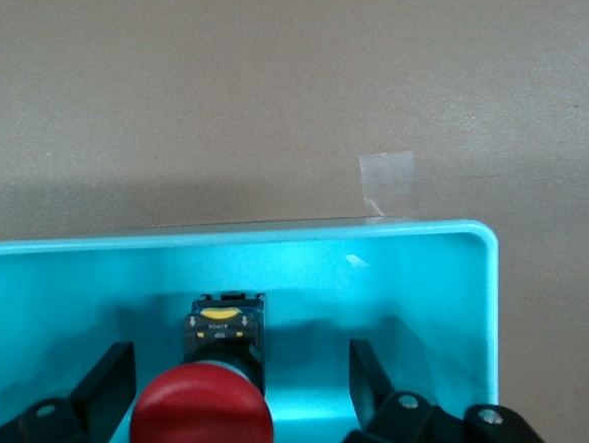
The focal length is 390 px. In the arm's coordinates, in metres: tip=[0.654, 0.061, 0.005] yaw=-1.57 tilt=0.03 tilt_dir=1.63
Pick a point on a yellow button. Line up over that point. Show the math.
Yellow button: at (215, 313)
Where the gripper would land: (246, 337)
Gap right in the image ≈ -0.007 m
Gap up in the image ≈ 0.028 m
Image right, in the arm's axes = (cos(yaw), sin(yaw)) = (cos(-1.57), sin(-1.57)) = (0.001, -1.000)
Image up, in the arm's axes = (-sin(yaw), cos(yaw)) = (1.000, 0.001)
Move = gap right * image right + gap up * image up = -0.007 * (0.001, -1.000) + 0.028 * (1.000, 0.001) = (0.028, 0.007) m
Goal = tip + move = (0.654, 0.061) + (0.028, 0.007) = (0.682, 0.068) m
Distance to move = sqrt(0.028^2 + 0.007^2) = 0.029 m
Lined up before the move (within 0.02 m)? 0.029 >= 0.02, so no
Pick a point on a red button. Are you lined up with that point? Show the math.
Red button: at (196, 402)
Where the gripper would land: (246, 337)
Gap right in the image ≈ -0.006 m
Gap up in the image ≈ 0.018 m, after correcting for the viewing angle (in raw pixels, the point is below the landing spot)
Image right, in the arm's axes = (cos(yaw), sin(yaw)) = (cos(-1.57), sin(-1.57)) = (0.001, -1.000)
Image up, in the arm's axes = (-sin(yaw), cos(yaw)) = (1.000, 0.001)
Move = gap right * image right + gap up * image up = -0.006 * (0.001, -1.000) + 0.018 * (1.000, 0.001) = (0.018, 0.006) m
Goal = tip + move = (0.654, 0.061) + (0.018, 0.006) = (0.672, 0.067) m
Distance to move = sqrt(0.018^2 + 0.006^2) = 0.019 m
Lined up (within 0.02 m)? 0.019 < 0.02, so yes
